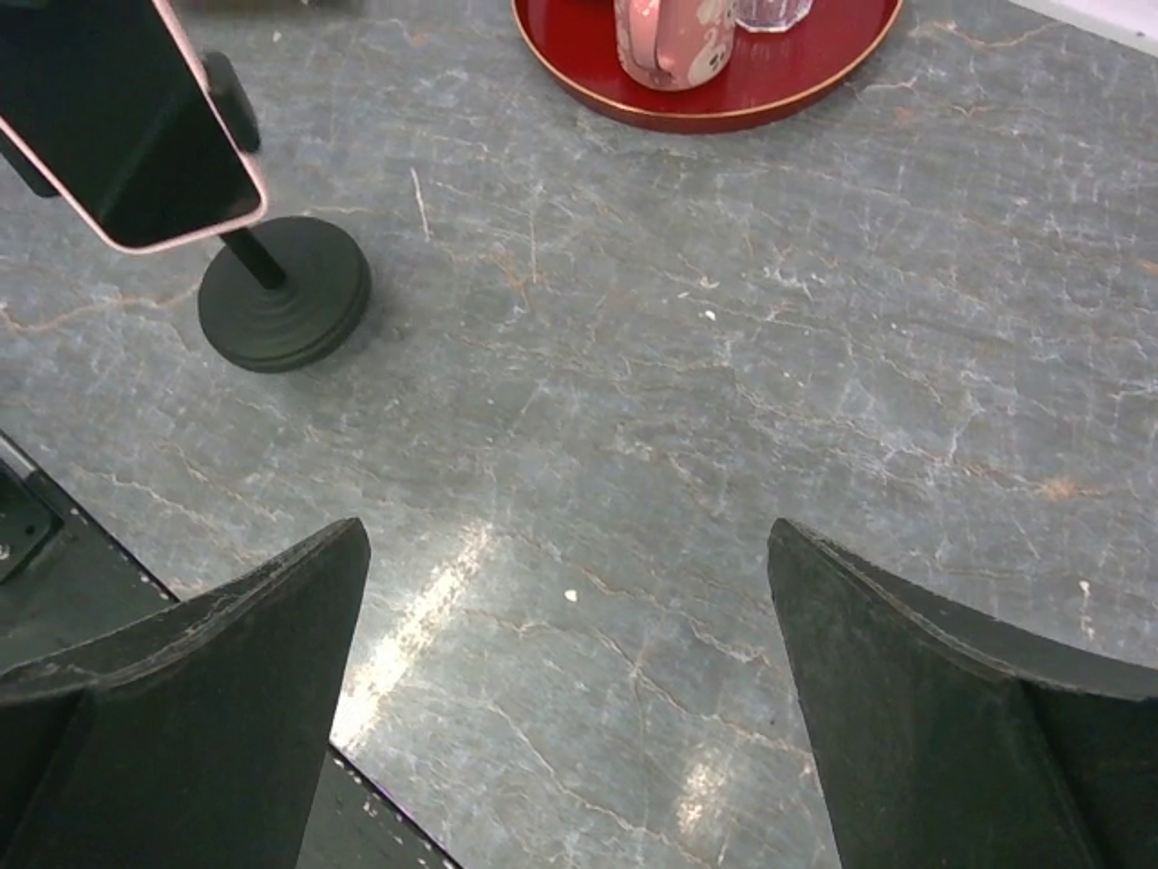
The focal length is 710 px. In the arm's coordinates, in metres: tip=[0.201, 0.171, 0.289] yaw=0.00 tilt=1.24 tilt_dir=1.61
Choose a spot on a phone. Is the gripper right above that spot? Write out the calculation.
Phone: pixel (105, 107)
Where the gripper would land: (628, 645)
Offset right in the picture ≈ -0.181 m
Offset up in the picture ≈ 0.180 m
Picture right, in the arm's axes = (cos(yaw), sin(yaw)) = (cos(0.00), sin(0.00)) = (1.000, 0.000)
Picture up, in the arm's axes = (-sin(yaw), cos(yaw)) = (0.000, 1.000)
Move = offset right * picture right + offset up * picture up = -0.181 * (1.000, 0.000) + 0.180 * (0.000, 1.000) = (-0.181, 0.180) m
Target = tip + move = (0.201, 0.171) + (-0.181, 0.180) = (0.020, 0.351) m
Length of the move = sqrt((-0.181)^2 + 0.180^2) = 0.255 m
Lined up (within 0.02 m)? 0.255 >= 0.02, so no
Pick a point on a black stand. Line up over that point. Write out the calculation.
Black stand: pixel (283, 297)
Where the gripper would land: (628, 645)
Offset right in the picture ≈ -0.209 m
Offset up in the picture ≈ 0.211 m
Picture right, in the arm's axes = (cos(yaw), sin(yaw)) = (cos(0.00), sin(0.00)) = (1.000, 0.000)
Picture up, in the arm's axes = (-sin(yaw), cos(yaw)) = (0.000, 1.000)
Move = offset right * picture right + offset up * picture up = -0.209 * (1.000, 0.000) + 0.211 * (0.000, 1.000) = (-0.209, 0.211) m
Target = tip + move = (0.201, 0.171) + (-0.209, 0.211) = (-0.008, 0.382) m
Length of the move = sqrt((-0.209)^2 + 0.211^2) = 0.297 m
Already lined up (within 0.02 m)? 0.297 >= 0.02, so no
